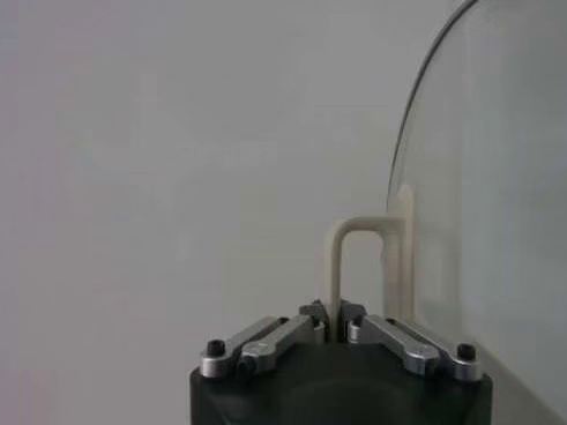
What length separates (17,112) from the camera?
579mm

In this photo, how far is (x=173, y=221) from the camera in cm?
57.0

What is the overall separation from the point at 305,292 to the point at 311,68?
1.058 ft

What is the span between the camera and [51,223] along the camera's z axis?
58.6 cm

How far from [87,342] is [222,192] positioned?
30.7cm

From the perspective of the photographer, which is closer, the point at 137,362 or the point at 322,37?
the point at 322,37

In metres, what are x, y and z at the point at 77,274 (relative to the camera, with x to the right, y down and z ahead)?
(-0.304, 0.092, 0.588)

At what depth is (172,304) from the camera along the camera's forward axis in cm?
57.9

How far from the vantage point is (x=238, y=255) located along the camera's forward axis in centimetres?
56.6

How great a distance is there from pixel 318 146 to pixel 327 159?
24 millimetres

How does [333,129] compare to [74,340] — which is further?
[74,340]

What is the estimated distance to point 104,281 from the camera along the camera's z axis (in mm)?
585

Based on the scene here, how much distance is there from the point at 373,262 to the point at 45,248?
0.485 meters

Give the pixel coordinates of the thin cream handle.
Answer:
[334,266]

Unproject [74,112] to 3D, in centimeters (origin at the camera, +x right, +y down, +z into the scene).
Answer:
(-29.9, -14.3, 57.1)

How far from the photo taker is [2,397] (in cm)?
61.2

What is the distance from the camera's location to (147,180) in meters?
0.569

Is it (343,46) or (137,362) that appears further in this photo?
(137,362)
